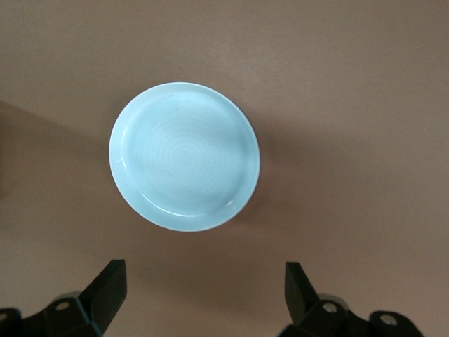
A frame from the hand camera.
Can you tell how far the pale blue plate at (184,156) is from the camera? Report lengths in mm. About 341mm from the camera.
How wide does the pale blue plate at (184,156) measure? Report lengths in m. About 0.186m across.
